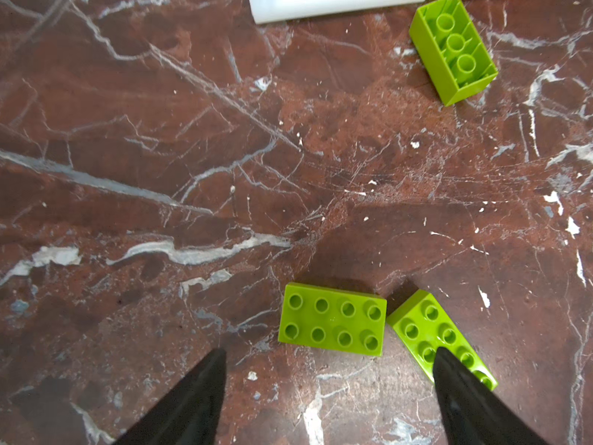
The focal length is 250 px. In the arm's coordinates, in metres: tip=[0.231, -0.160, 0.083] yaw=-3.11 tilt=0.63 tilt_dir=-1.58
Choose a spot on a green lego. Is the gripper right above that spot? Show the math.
Green lego: at (328, 319)
Spot straight below the gripper: (323, 329)
Error right in the image ~ 0.003 m
Error up in the image ~ 0.006 m
Image right, in the arm's axes = (cos(yaw), sin(yaw)) = (cos(-3.11), sin(-3.11)) = (-1.000, -0.032)
Image up, in the arm's axes = (-sin(yaw), cos(yaw)) = (0.032, -1.000)
Move = error right * image right + error up * image up = 0.003 * (-1.000, -0.032) + 0.006 * (0.032, -1.000) = (-0.003, -0.006) m
Target = tip + move = (0.231, -0.160) + (-0.003, -0.006) = (0.228, -0.166) m
Distance to move = sqrt((-0.003)**2 + (-0.006)**2) = 0.007 m
Lined up (within 0.02 m)? 0.007 < 0.02, so yes
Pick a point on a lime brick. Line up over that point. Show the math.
Lime brick: at (447, 40)
Spot straight below the gripper: (323, 329)
Error right in the image ~ 0.087 m
Error up in the image ~ 0.178 m
Image right, in the arm's axes = (cos(yaw), sin(yaw)) = (cos(-3.11), sin(-3.11)) = (-1.000, -0.032)
Image up, in the arm's axes = (-sin(yaw), cos(yaw)) = (0.032, -1.000)
Move = error right * image right + error up * image up = 0.087 * (-1.000, -0.032) + 0.178 * (0.032, -1.000) = (-0.081, -0.181) m
Target = tip + move = (0.231, -0.160) + (-0.081, -0.181) = (0.150, -0.341) m
Distance to move = sqrt((-0.081)**2 + (-0.181)**2) = 0.198 m
Lined up before the move (within 0.02 m)? 0.198 >= 0.02, so no
